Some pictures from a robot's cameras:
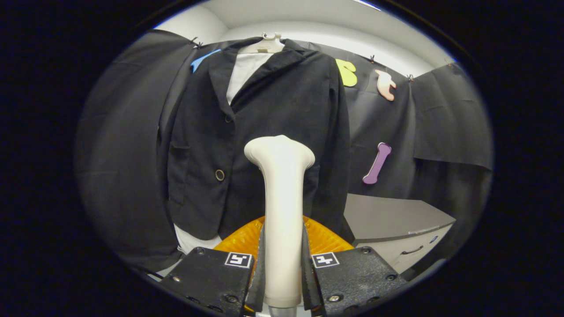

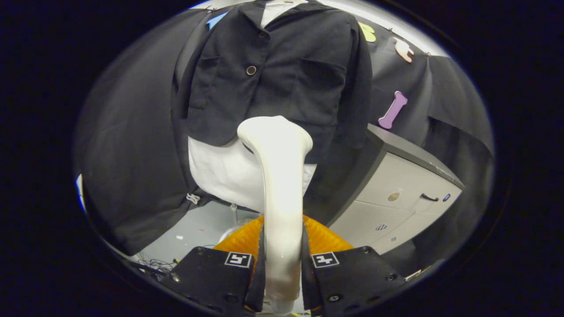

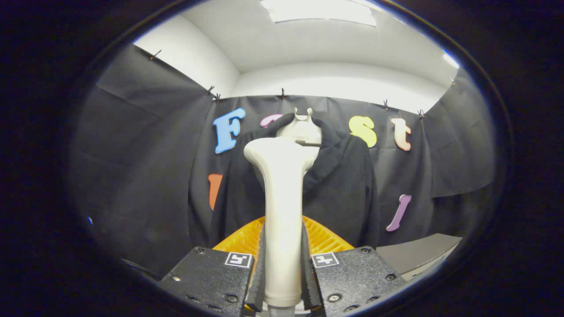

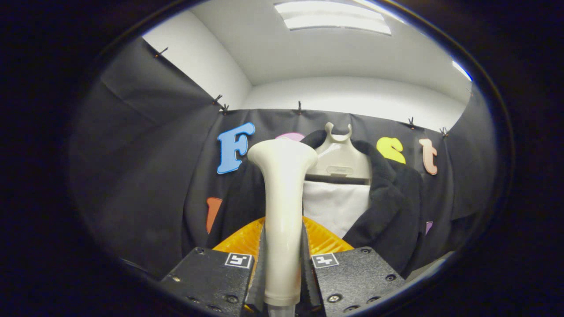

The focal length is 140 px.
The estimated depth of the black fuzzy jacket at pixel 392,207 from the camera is 15.8 centimetres.
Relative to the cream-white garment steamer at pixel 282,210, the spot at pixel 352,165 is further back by 12.5 centimetres.
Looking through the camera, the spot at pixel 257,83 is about 168.0 centimetres away.
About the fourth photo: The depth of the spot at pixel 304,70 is 136.4 centimetres.
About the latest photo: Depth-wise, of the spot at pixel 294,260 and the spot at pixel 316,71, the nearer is the spot at pixel 294,260.
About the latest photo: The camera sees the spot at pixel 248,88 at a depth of 162.7 centimetres.
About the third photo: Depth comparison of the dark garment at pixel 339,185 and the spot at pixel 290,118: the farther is the spot at pixel 290,118.
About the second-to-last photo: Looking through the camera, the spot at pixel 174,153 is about 65.3 centimetres away.
